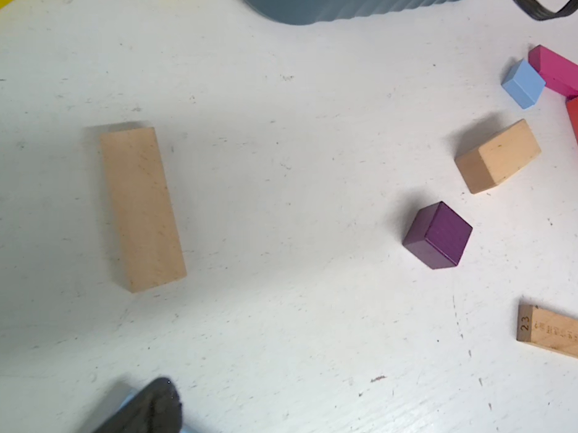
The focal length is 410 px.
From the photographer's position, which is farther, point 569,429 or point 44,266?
point 569,429

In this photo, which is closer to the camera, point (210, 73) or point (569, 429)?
point (210, 73)

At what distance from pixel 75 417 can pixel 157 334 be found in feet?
0.138

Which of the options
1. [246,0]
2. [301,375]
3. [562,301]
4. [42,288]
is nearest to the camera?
[42,288]

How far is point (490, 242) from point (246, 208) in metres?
0.180

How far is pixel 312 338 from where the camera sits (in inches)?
9.95

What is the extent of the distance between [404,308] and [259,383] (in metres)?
0.096

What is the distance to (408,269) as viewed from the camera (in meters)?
0.274

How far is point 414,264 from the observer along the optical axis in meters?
0.276

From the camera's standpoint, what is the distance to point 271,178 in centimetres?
26.1

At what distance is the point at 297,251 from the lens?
0.847 feet

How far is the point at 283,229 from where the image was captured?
0.258 meters

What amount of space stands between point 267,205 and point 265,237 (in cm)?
1.8

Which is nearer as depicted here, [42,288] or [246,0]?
[42,288]

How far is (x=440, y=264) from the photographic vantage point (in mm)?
265

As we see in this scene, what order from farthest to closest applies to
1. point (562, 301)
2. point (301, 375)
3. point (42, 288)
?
point (562, 301) > point (301, 375) > point (42, 288)

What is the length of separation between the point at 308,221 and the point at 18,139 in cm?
14.8

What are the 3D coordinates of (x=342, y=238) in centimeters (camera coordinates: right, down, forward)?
(3.5, 1.2, 26.6)

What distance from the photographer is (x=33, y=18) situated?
0.803 feet

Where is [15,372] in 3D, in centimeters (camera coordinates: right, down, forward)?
(-11.2, 6.0, 22.1)

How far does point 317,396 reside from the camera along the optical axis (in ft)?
0.816

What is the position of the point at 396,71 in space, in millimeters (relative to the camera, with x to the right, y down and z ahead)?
(81, -103, 297)

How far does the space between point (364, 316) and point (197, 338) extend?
0.309 feet
